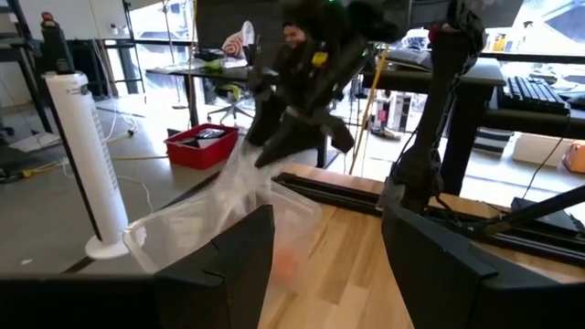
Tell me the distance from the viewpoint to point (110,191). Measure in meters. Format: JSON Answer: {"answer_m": 1.51}
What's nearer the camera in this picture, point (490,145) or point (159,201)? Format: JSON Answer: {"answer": "point (159,201)"}
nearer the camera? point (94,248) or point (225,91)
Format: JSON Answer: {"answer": "point (94,248)"}
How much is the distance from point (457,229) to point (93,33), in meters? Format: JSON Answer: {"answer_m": 4.76}
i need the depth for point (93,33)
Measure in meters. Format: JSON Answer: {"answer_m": 3.82}
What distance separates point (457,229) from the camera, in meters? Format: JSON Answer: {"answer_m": 0.64}
